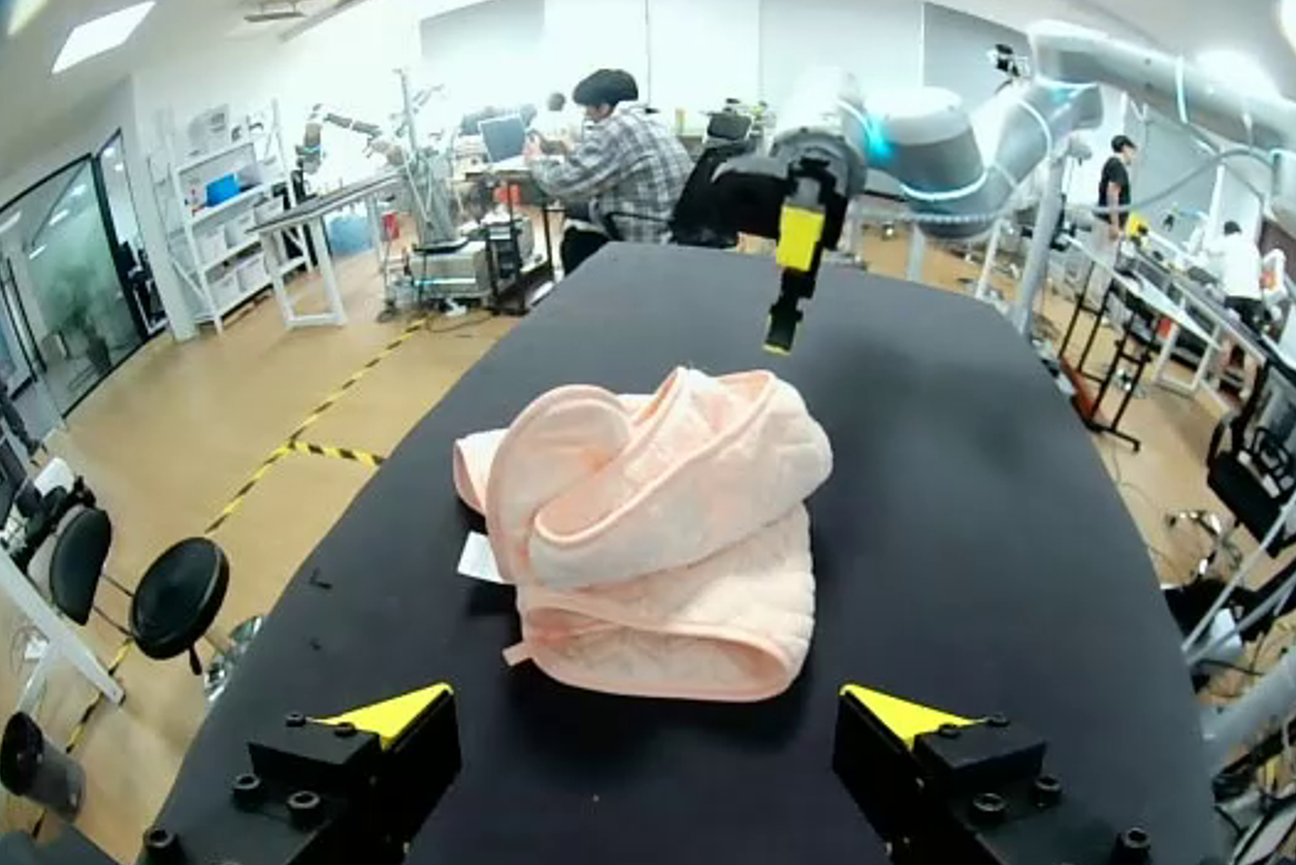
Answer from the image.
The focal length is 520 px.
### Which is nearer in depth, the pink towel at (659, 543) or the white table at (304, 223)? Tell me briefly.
The pink towel, it seems.

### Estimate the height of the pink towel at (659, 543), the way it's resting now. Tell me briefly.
It's 11.9 cm tall.

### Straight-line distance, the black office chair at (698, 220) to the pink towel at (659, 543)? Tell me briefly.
The distance is about 192.6 cm.

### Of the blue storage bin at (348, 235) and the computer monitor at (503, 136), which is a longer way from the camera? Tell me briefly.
The blue storage bin, I'd say.

